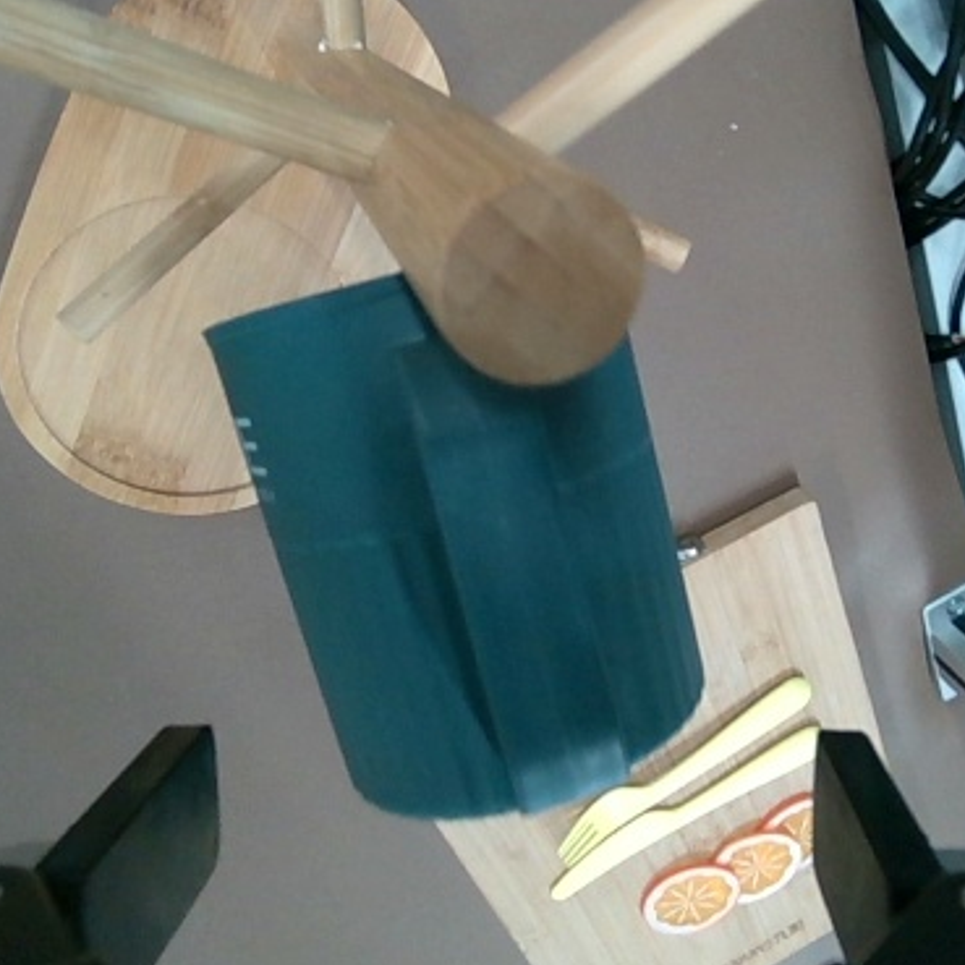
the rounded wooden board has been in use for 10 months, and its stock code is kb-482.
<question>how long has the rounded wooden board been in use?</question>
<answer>it's been in use for 10 months.</answer>
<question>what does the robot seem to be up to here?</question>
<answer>it looks like the open gripper is over a table of kitchen items, maybe about to pick one up, though the exact task isn't clear.</answer>
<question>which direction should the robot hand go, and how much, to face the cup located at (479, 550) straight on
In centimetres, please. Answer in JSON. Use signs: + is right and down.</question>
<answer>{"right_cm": -0.2, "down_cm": -4.6}</answer>
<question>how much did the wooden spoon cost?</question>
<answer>i can't tell what the spoon cost from a photo.</answer>
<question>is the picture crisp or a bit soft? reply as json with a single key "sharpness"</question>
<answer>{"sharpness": "a bit soft"}</answer>
